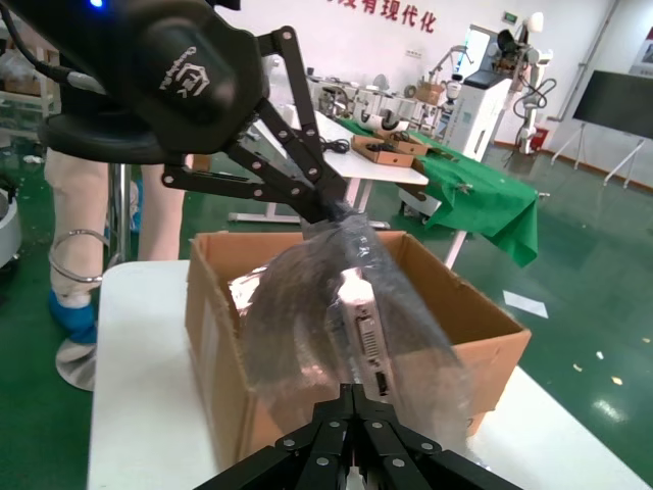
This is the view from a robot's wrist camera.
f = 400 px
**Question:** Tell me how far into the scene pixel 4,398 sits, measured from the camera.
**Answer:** 46.5 in

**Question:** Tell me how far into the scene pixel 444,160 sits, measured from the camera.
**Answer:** 77.3 in

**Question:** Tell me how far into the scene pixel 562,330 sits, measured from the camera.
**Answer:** 86.5 in

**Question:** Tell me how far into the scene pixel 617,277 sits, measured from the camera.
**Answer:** 121.9 in

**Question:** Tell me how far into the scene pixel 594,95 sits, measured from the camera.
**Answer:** 234.7 in

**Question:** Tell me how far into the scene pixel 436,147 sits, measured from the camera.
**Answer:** 82.1 in

